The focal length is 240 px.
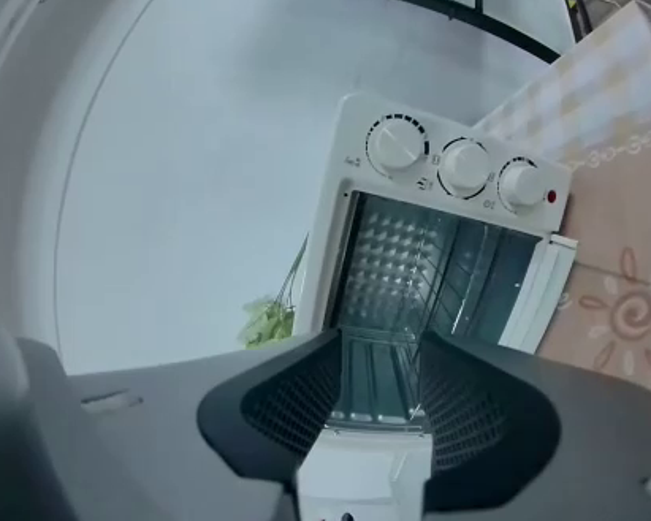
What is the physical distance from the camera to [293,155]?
635 millimetres

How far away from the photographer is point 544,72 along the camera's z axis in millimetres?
189

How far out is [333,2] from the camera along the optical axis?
55.2cm

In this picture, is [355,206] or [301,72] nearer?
[355,206]

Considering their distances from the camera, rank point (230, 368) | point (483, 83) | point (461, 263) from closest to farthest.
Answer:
1. point (230, 368)
2. point (461, 263)
3. point (483, 83)

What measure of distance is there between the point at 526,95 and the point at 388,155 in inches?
13.00

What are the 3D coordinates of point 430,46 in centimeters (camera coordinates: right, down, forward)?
(31.4, -70.3, 54.3)

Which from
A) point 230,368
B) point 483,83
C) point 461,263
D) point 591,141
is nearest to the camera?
point 230,368

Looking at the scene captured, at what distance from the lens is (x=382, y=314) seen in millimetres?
496

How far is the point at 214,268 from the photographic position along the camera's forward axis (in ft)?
2.27

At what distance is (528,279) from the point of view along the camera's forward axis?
202 millimetres

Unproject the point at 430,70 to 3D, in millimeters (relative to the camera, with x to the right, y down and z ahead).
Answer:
(308, -601, 559)

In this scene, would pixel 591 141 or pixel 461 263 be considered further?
pixel 461 263

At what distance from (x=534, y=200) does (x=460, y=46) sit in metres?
0.82

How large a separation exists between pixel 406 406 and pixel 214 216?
65.1cm

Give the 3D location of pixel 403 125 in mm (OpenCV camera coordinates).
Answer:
(55, -100, 154)

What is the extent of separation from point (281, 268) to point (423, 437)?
0.51 meters

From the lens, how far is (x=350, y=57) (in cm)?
58.0

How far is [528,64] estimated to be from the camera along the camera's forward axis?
497mm

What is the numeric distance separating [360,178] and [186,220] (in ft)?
2.21

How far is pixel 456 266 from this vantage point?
375mm

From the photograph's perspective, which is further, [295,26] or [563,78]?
[295,26]

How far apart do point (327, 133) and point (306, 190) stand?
174mm
